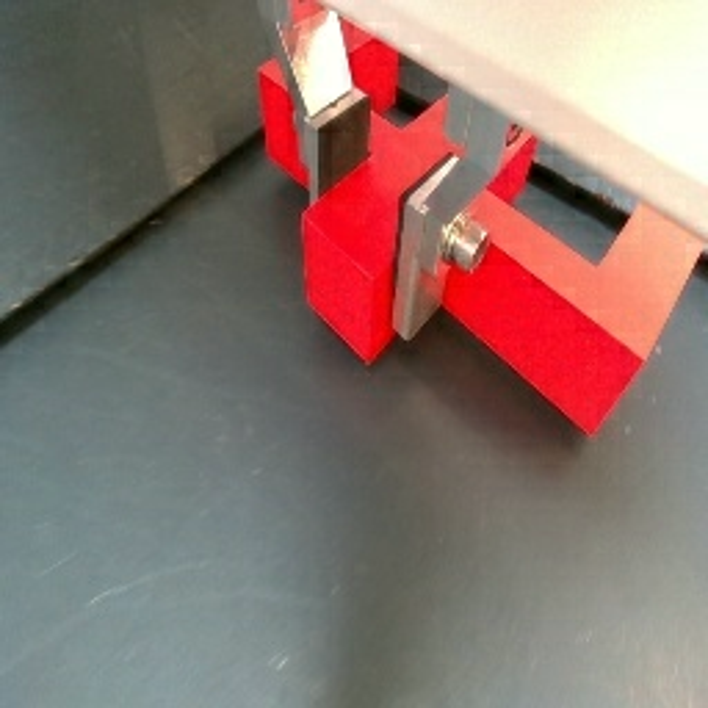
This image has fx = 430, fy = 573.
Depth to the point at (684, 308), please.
Looks like 6.5 inches.
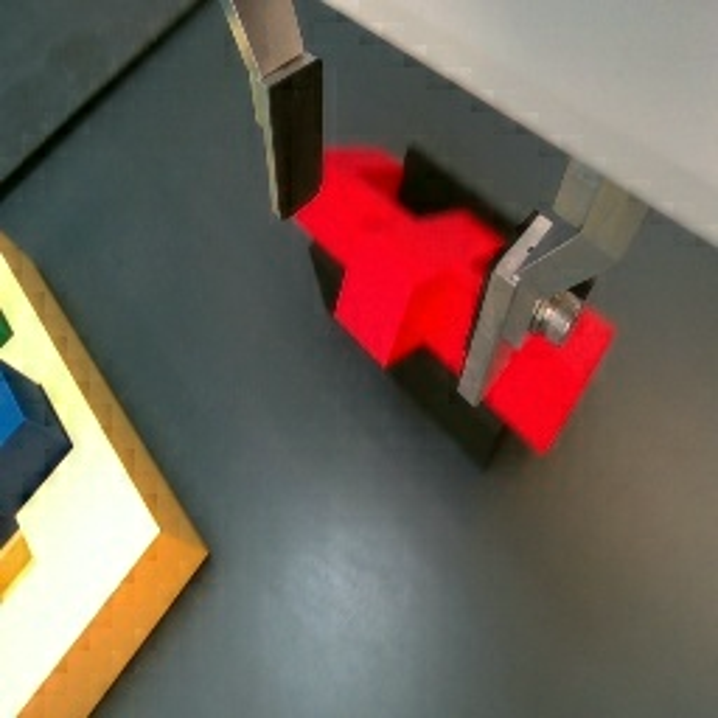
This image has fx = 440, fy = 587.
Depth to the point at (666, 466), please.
Looks like 8.6 inches.
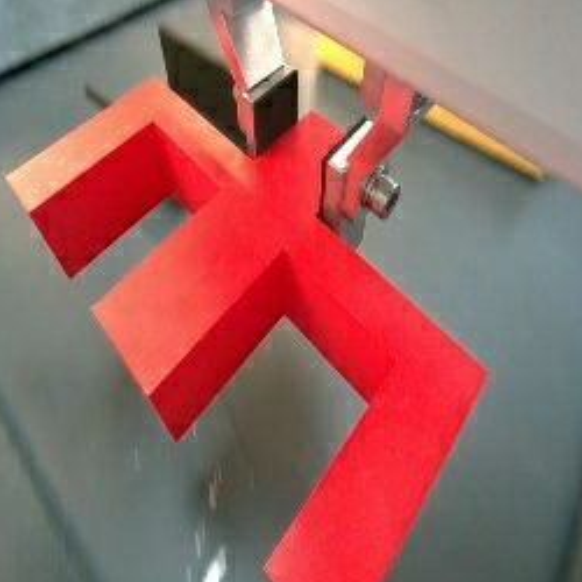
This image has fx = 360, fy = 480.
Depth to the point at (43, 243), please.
Looks like 10.4 inches.
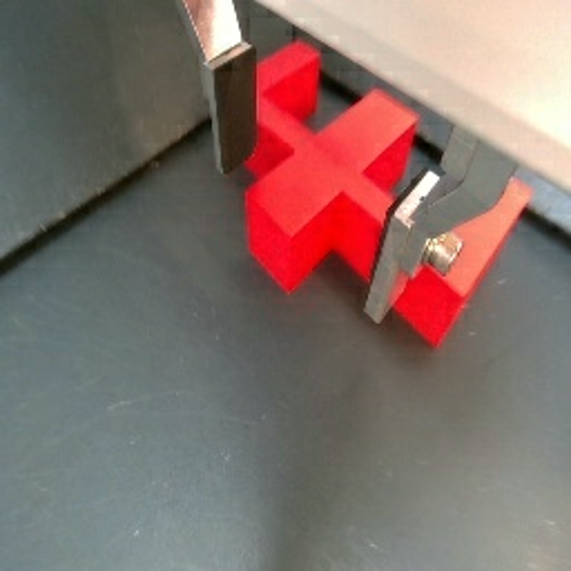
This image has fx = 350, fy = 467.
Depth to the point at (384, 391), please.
Looks like 5.9 inches.
